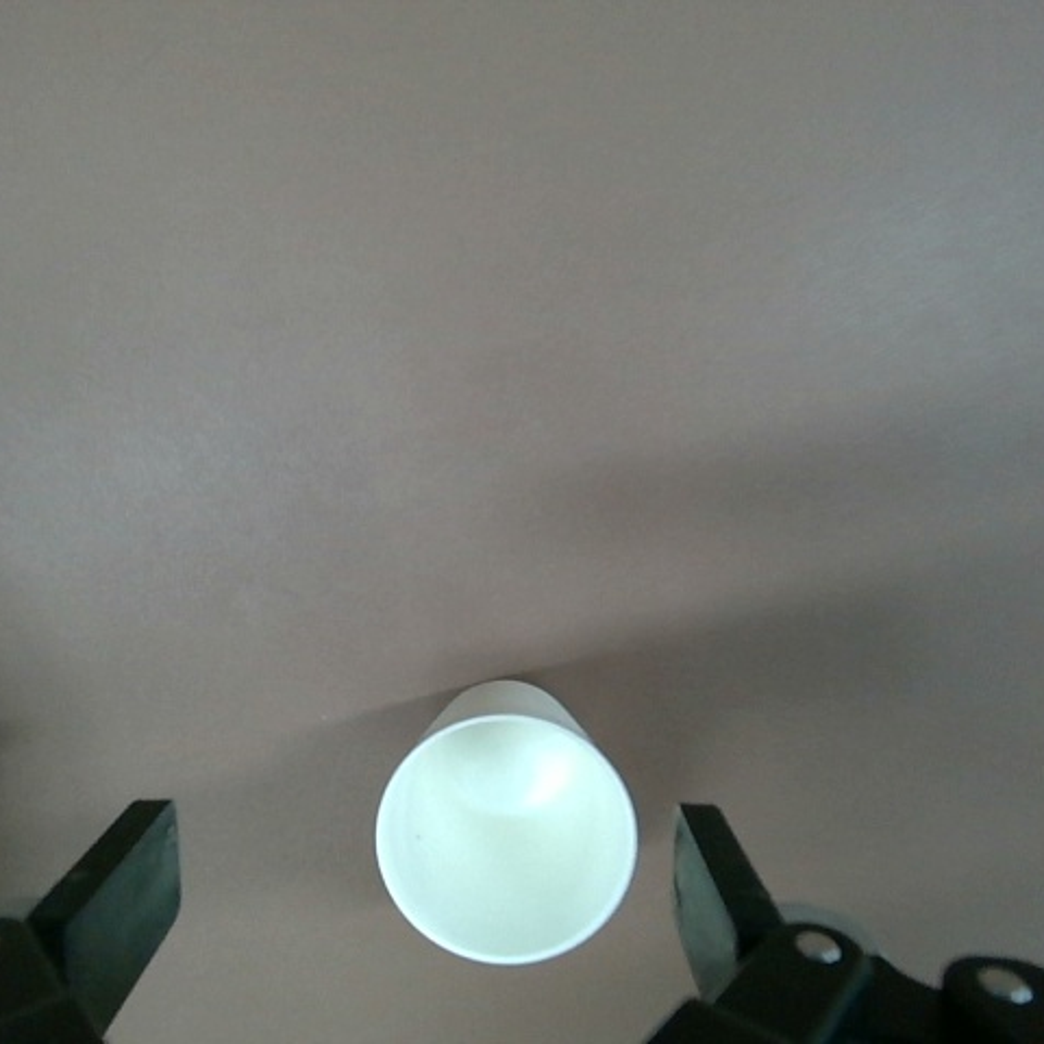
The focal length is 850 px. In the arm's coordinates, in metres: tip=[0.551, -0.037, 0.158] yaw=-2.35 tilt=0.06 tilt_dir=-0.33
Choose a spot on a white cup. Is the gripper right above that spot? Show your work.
White cup: at (503, 821)
Where the gripper would land: (459, 700)
Offset right in the picture: about 0.013 m
Offset up in the picture: about -0.056 m
Picture right, in the arm's axes = (cos(yaw), sin(yaw)) = (cos(-2.35), sin(-2.35)) = (-0.703, -0.711)
Picture up, in the arm's axes = (-sin(yaw), cos(yaw)) = (0.711, -0.703)
Move = offset right * picture right + offset up * picture up = 0.013 * (-0.703, -0.711) + (-0.056) * (0.711, -0.703) = (-0.049, 0.030) m
Goal = tip + move = (0.551, -0.037) + (-0.049, 0.030) = (0.502, -0.007) m
Length of the move = sqrt((-0.049)^2 + 0.030^2) = 0.057 m
Lined up (within 0.02 m)? 0.057 >= 0.02, so no
